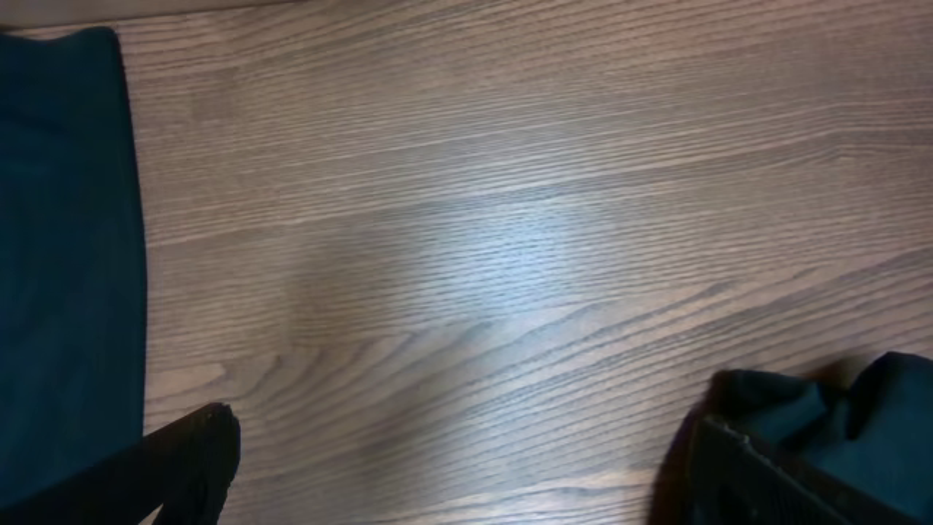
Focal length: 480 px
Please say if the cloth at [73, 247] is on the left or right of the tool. For the cloth at [73, 247], it's left.
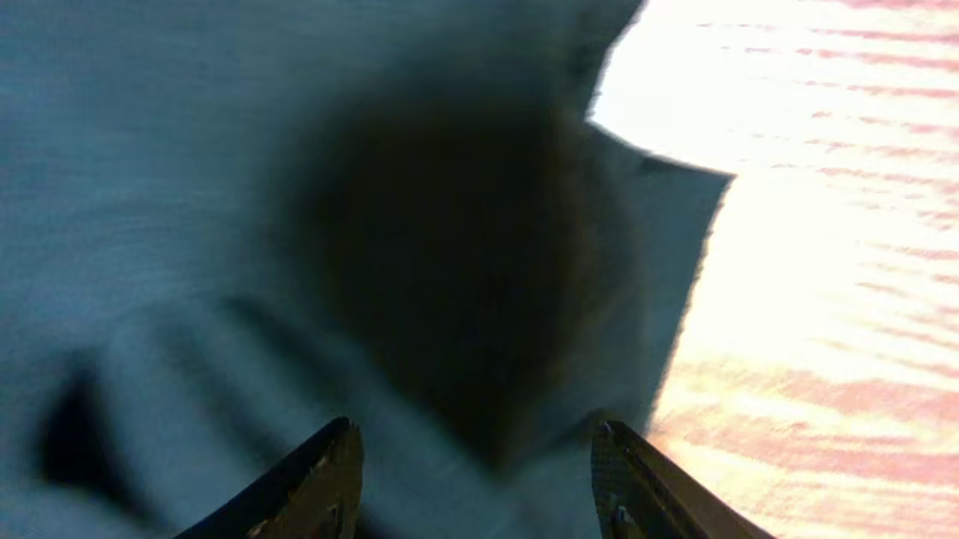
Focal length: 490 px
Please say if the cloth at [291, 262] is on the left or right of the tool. For the cloth, it's left.
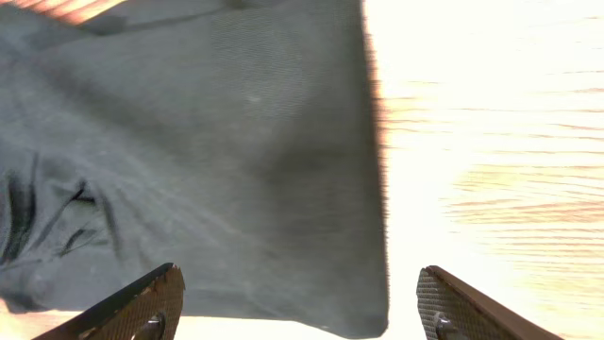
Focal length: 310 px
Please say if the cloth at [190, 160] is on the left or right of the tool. For the cloth, it's left.
